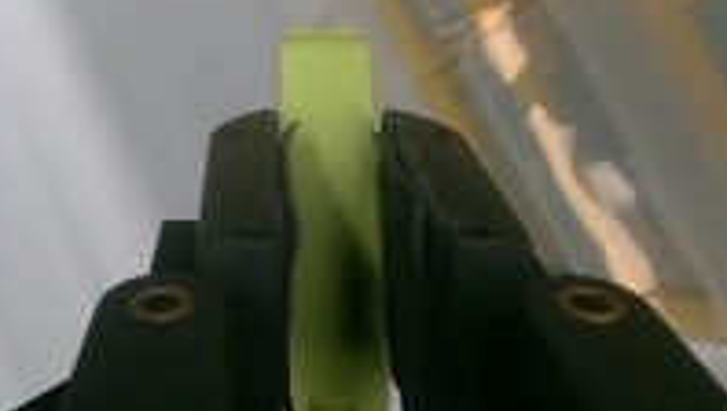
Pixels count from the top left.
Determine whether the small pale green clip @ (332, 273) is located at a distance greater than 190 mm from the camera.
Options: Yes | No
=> No
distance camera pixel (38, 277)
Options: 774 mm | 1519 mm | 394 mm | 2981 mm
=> 394 mm
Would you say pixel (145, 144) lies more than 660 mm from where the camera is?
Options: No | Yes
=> No
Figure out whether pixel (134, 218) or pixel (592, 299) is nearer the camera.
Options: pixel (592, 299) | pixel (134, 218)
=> pixel (592, 299)
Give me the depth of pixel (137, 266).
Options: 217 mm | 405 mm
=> 405 mm
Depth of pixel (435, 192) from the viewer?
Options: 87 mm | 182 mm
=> 87 mm
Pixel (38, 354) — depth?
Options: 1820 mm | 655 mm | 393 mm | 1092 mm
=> 393 mm
